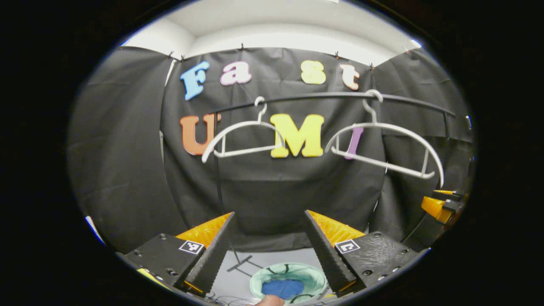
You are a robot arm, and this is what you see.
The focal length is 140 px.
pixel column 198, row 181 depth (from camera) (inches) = 27.4
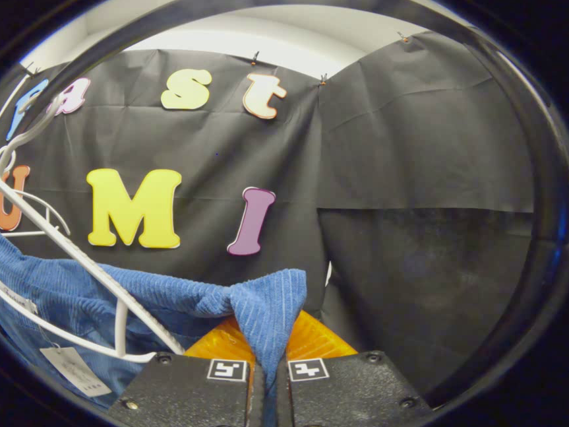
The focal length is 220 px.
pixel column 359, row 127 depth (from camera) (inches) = 26.5
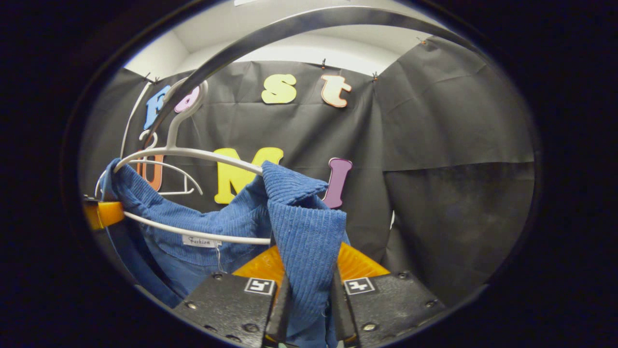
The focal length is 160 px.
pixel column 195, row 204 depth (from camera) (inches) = 21.8
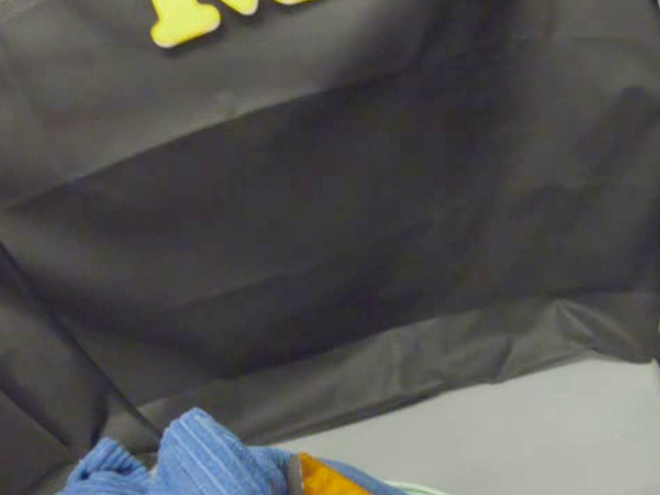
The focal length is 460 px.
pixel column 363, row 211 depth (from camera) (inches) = 29.7
